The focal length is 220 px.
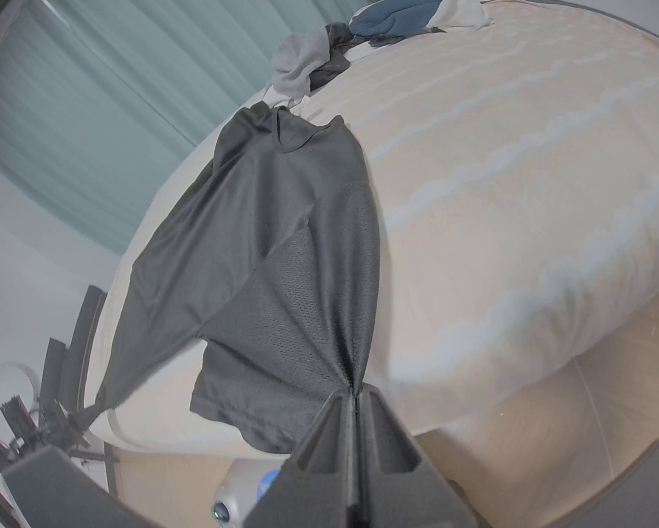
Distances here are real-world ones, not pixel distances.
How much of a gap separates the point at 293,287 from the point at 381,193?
0.084 metres

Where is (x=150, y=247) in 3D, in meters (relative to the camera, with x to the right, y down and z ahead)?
(-0.421, -0.043, 0.441)

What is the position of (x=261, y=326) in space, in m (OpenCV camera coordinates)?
(-0.041, 0.037, 0.127)

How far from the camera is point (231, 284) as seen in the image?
7.11 inches

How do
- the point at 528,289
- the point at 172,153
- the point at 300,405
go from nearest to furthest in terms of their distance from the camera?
the point at 528,289 → the point at 300,405 → the point at 172,153

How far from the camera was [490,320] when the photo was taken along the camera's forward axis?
78mm

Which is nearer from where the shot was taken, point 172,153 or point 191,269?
point 191,269

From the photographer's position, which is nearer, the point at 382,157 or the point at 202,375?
the point at 202,375

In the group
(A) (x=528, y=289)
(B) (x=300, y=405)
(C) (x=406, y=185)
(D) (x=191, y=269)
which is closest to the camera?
(A) (x=528, y=289)

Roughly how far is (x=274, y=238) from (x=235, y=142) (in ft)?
0.965

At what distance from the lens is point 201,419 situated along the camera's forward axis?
0.445ft

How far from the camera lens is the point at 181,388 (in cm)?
15.8

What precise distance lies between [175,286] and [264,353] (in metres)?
0.207

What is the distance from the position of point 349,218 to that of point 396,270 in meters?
0.044

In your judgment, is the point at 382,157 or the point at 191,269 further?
the point at 191,269

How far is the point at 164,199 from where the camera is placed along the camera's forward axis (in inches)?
30.89

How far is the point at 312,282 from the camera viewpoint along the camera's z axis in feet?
0.403

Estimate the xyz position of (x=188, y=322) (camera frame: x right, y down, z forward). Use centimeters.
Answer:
(-13.9, 5.5, 19.2)

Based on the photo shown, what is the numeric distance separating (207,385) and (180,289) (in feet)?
0.505

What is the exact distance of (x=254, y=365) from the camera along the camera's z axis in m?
0.119

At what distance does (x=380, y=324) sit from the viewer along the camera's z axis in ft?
0.333

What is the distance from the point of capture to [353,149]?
0.177 m
